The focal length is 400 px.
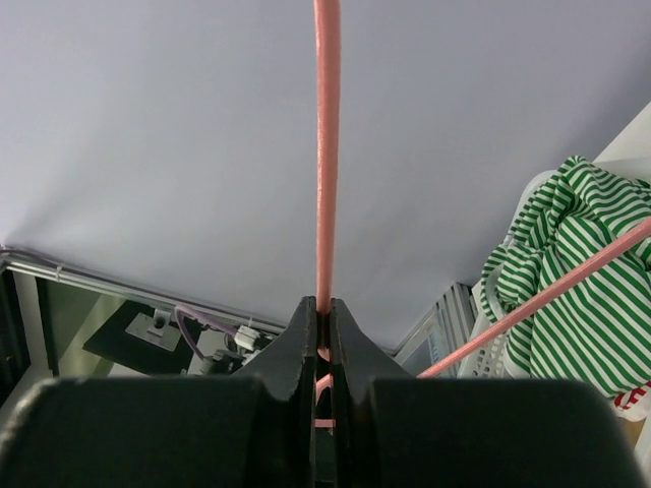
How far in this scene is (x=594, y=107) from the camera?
1.896ft

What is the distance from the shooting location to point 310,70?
21.90 inches

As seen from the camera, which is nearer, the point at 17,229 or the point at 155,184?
the point at 155,184

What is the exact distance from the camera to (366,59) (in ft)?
1.787

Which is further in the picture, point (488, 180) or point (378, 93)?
point (488, 180)

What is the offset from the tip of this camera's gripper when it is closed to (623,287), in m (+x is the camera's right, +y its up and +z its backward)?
(0.249, -0.013, -0.182)

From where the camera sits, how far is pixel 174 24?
0.527 meters

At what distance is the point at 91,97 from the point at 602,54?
28.91 inches

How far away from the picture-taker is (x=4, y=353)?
2.984 m

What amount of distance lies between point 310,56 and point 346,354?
1.767ft

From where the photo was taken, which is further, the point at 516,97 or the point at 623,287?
the point at 516,97

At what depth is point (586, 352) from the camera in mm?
354

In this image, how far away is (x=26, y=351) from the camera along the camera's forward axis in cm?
323.7

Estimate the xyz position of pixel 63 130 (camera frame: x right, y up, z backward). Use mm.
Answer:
(-431, 191, -637)

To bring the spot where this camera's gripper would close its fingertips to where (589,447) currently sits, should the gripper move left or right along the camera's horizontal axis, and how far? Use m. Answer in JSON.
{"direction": "right", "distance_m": 0.021}

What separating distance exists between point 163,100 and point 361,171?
32.7cm

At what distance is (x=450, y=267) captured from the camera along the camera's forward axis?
815 millimetres

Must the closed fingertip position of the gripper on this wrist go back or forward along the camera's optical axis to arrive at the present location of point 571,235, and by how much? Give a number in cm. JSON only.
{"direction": "forward", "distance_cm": 24.4}

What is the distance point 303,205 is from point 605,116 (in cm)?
49.3

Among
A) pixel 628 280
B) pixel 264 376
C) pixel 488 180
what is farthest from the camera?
pixel 488 180

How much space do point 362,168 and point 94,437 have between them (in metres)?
0.652

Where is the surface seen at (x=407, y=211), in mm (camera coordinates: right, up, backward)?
(140, 66, -720)

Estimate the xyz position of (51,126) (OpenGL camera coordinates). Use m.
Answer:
(-0.448, 0.196, -0.634)

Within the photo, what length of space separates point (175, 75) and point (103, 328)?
56.5 cm

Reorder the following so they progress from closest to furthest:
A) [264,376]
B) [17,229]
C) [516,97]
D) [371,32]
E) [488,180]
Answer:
1. [264,376]
2. [371,32]
3. [516,97]
4. [488,180]
5. [17,229]

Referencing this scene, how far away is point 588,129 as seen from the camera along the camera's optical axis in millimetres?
601

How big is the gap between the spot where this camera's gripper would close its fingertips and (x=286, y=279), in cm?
71.4
